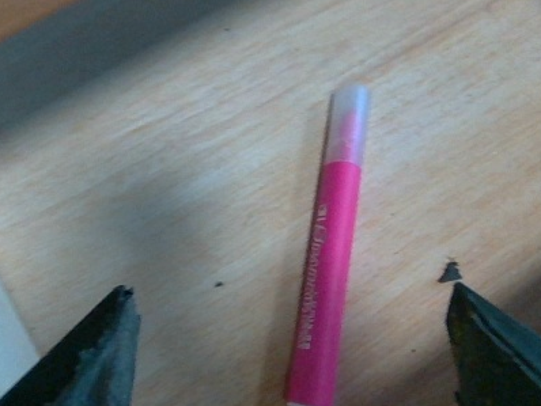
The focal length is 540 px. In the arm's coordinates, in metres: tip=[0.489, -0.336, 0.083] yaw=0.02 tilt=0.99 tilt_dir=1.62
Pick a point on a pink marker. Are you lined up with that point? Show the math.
Pink marker: pixel (325, 262)
Where the gripper would land if lowered vertically: (267, 386)
Gap right in the image ≈ 0.023 m
Gap up in the image ≈ 0.043 m
Image right, in the arm's axes = (cos(yaw), sin(yaw)) = (cos(0.02), sin(0.02)) = (1.000, 0.020)
Image up, in the arm's axes = (-sin(yaw), cos(yaw)) = (-0.020, 1.000)
Move = gap right × image right + gap up × image up = 0.023 × (1.000, 0.020) + 0.043 × (-0.020, 1.000) = (0.022, 0.043) m
Target = tip + move = (0.489, -0.336) + (0.022, 0.043) = (0.511, -0.293) m
Distance to move = √(0.022² + 0.043²) = 0.048 m
Lined up (within 0.02 m)? 0.048 ≥ 0.02, so no
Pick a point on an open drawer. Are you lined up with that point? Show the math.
Open drawer: pixel (136, 182)
Where the gripper would land if lowered vertically: (267, 386)
Gap right in the image ≈ -0.052 m
Gap up in the image ≈ 0.078 m
Image right, in the arm's axes = (cos(yaw), sin(yaw)) = (cos(0.02), sin(0.02)) = (1.000, 0.020)
Image up, in the arm's axes = (-sin(yaw), cos(yaw)) = (-0.020, 1.000)
Move = gap right × image right + gap up × image up = -0.052 × (1.000, 0.020) + 0.078 × (-0.020, 1.000) = (-0.054, 0.077) m
Target = tip + move = (0.489, -0.336) + (-0.054, 0.077) = (0.435, -0.259) m
Distance to move = √((-0.054)² + 0.077²) = 0.094 m
Lined up (within 0.02 m)? 0.094 ≥ 0.02, so no
